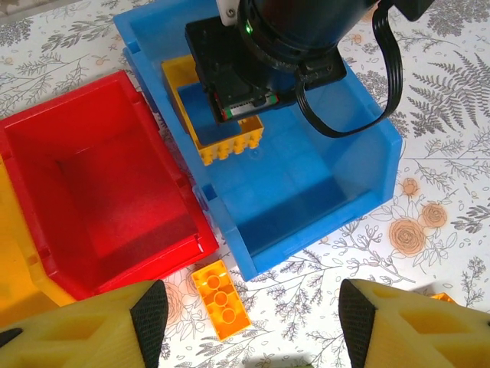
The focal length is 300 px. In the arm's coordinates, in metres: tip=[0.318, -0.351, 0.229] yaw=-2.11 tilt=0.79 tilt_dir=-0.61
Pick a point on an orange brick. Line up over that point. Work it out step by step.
Orange brick: pixel (220, 297)
Spot straight below the gripper: (237, 290)
Error right in the image ≈ -0.015 m
Error up in the image ≈ -0.006 m
Image right, in the arm's axes = (cos(yaw), sin(yaw)) = (cos(-2.11), sin(-2.11)) = (-0.513, -0.858)
Image up, in the arm's axes = (-sin(yaw), cos(yaw)) = (0.858, -0.513)
Move = error right × image right + error up × image up = -0.015 × (-0.513, -0.858) + (-0.006) × (0.858, -0.513) = (0.003, 0.016) m
Goal = tip + move = (0.318, -0.351) + (0.003, 0.016) = (0.321, -0.335) m
Distance to move = √(0.003² + 0.016²) = 0.016 m
Lined up to begin with (within 0.02 m)? 0.016 < 0.02, so yes
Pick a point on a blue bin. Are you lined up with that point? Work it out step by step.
Blue bin: pixel (321, 234)
Spot straight below the gripper: (237, 290)
Error right in the image ≈ 0.071 m
Error up in the image ≈ 0.045 m
Image right, in the arm's axes = (cos(yaw), sin(yaw)) = (cos(-2.11), sin(-2.11)) = (-0.513, -0.858)
Image up, in the arm's axes = (-sin(yaw), cos(yaw)) = (0.858, -0.513)
Move = error right × image right + error up × image up = 0.071 × (-0.513, -0.858) + 0.045 × (0.858, -0.513) = (0.002, -0.084) m
Goal = tip + move = (0.318, -0.351) + (0.002, -0.084) = (0.320, -0.435) m
Distance to move = √(0.002² + (-0.084)²) = 0.084 m
Lined up (within 0.02 m)? 0.084 ≥ 0.02, so no
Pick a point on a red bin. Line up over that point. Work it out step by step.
Red bin: pixel (99, 199)
Spot straight below the gripper: (237, 290)
Error right in the image ≈ -0.143 m
Error up in the image ≈ 0.089 m
Image right, in the arm's axes = (cos(yaw), sin(yaw)) = (cos(-2.11), sin(-2.11)) = (-0.513, -0.858)
Image up, in the arm's axes = (-sin(yaw), cos(yaw)) = (0.858, -0.513)
Move = error right × image right + error up × image up = -0.143 × (-0.513, -0.858) + 0.089 × (0.858, -0.513) = (0.150, 0.077) m
Goal = tip + move = (0.318, -0.351) + (0.150, 0.077) = (0.468, -0.274) m
Distance to move = √(0.150² + 0.077²) = 0.169 m
Lined up to begin with (within 0.02 m)? 0.169 ≥ 0.02, so no
